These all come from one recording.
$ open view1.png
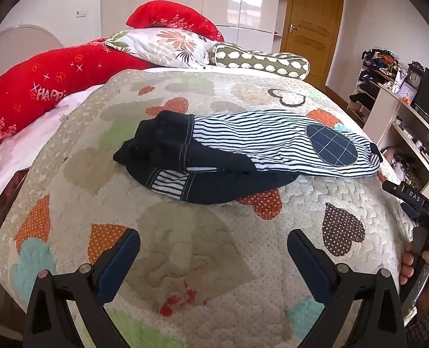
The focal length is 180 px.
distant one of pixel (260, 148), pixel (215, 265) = Pixel (260, 148).
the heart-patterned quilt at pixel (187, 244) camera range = 153mm.
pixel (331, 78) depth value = 2210mm.
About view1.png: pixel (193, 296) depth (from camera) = 121mm.
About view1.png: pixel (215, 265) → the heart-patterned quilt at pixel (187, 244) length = 33mm.
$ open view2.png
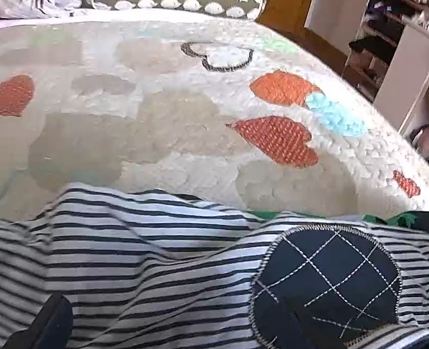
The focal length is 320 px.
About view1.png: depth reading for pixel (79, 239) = 139mm.
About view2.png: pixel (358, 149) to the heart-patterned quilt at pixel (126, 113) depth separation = 47mm.
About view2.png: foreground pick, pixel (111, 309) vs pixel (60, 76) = Pixel (111, 309).
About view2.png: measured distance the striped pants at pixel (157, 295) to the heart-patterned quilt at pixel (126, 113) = 210mm.
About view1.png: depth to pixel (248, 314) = 111mm.
